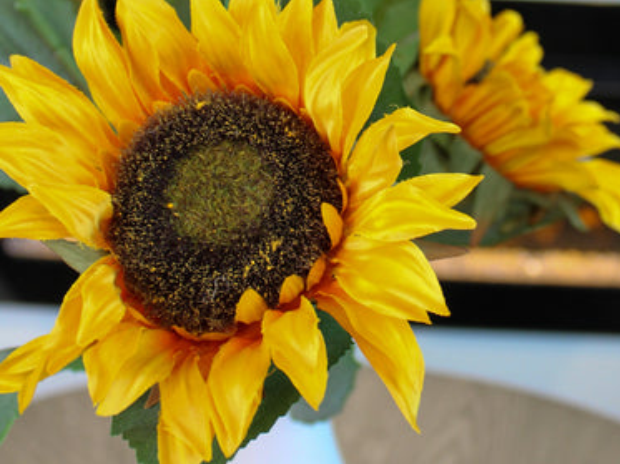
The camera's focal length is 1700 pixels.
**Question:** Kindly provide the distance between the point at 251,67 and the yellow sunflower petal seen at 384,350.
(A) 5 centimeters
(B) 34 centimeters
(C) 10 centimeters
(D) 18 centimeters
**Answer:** C

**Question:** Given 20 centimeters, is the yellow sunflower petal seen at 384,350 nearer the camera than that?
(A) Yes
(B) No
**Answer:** B

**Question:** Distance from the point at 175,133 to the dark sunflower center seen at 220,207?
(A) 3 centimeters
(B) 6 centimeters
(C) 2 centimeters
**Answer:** A

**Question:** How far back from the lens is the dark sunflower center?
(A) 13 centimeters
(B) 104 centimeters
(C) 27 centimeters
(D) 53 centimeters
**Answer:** D

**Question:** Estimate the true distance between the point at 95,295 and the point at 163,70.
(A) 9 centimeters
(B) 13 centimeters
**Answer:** A

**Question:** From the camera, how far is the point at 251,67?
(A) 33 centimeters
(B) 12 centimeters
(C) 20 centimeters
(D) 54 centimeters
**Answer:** D

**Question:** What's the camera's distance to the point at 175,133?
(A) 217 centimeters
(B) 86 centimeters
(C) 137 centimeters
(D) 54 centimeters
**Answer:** D

